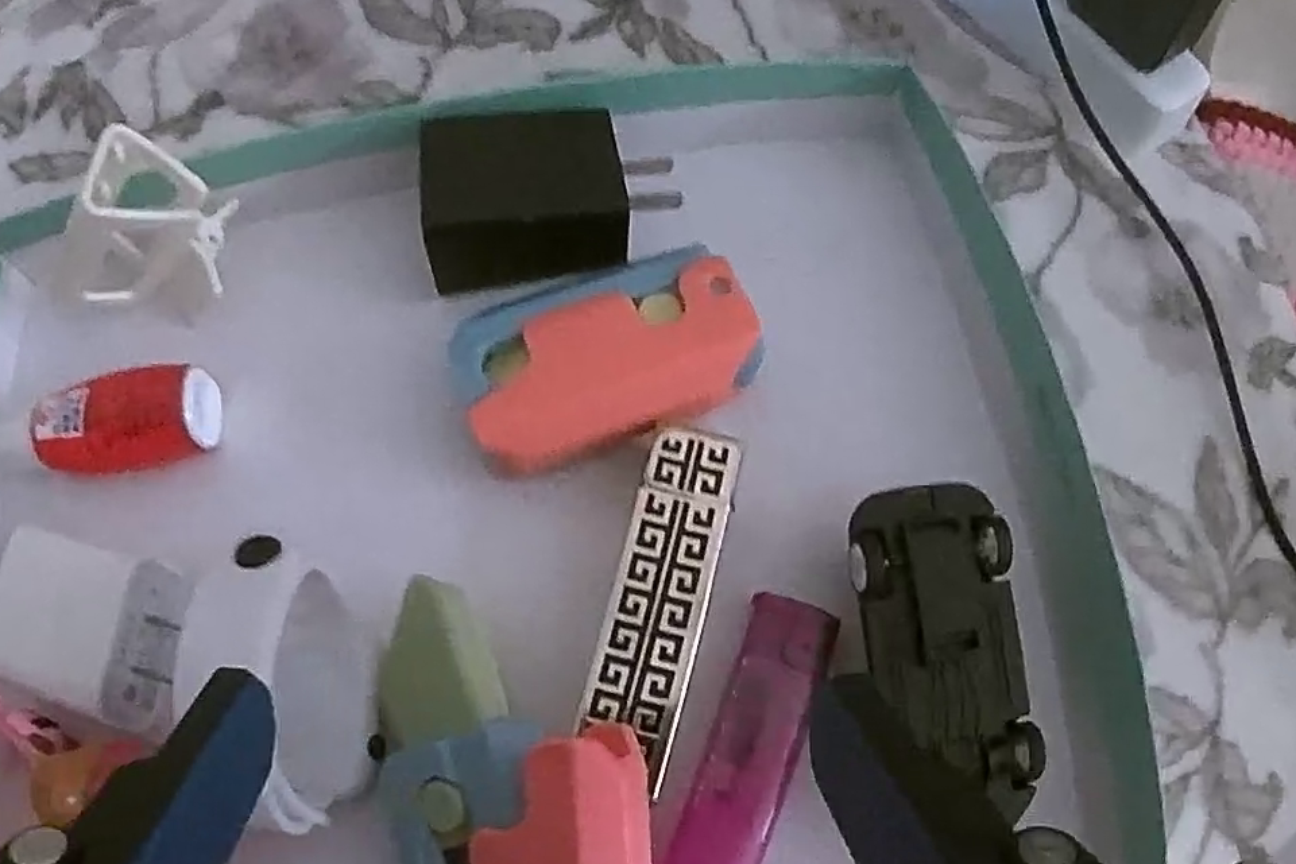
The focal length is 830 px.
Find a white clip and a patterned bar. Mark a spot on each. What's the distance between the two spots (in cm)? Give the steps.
White clip: at (136, 233), depth: about 19.1 cm
Patterned bar: at (662, 597), depth: about 16.5 cm
Offset across the image: about 15.4 cm
Depth offset = 19.1 - 16.5 = 2.6 cm
Distance = sqrt(offset across the image^2 + depth offset^2) = sqrt(15.4^2 + 2.6^2) = 15.6 cm
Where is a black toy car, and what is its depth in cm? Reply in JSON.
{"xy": [946, 624], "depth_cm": 14.7}
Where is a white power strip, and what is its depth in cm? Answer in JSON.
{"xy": [1060, 18], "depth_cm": 21.0}
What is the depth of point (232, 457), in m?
0.21
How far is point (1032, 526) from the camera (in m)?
0.17
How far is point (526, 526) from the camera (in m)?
0.19
